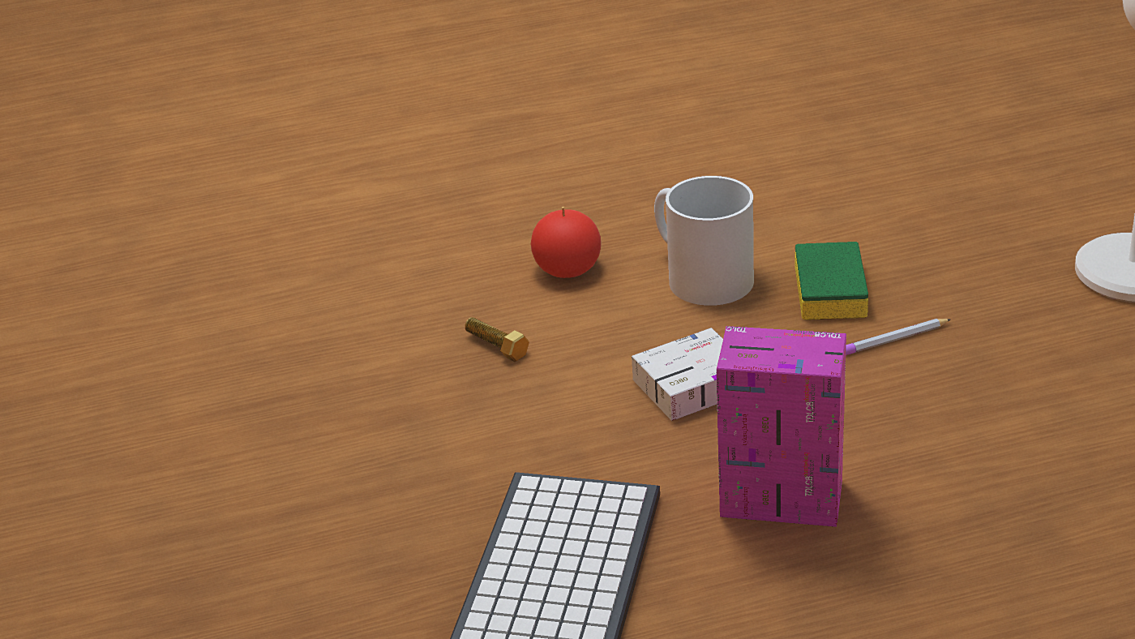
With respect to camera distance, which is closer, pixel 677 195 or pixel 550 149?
pixel 677 195

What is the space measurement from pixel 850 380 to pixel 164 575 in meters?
0.65

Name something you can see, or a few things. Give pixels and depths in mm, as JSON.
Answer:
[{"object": "box", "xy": [680, 373], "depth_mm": 1576}]

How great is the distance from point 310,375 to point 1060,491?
28.02 inches

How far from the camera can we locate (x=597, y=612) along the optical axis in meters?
1.34

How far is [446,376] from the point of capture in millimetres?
1648

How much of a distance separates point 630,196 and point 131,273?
0.55 metres

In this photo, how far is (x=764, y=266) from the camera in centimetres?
177.1

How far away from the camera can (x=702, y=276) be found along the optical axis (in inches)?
66.94

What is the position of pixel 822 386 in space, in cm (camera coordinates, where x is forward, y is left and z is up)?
(135.1, -20.2, -5.3)

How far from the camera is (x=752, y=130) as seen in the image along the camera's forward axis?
2016 millimetres

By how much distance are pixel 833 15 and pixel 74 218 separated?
1.01m

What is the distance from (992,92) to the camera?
205.6 cm

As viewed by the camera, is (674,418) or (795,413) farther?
(674,418)

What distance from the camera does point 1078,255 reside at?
1.72m

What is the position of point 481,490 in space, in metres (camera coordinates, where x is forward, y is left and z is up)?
(1.502, 0.076, -0.151)

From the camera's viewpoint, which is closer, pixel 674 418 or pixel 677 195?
pixel 674 418

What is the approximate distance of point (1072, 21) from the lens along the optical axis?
7.224 ft
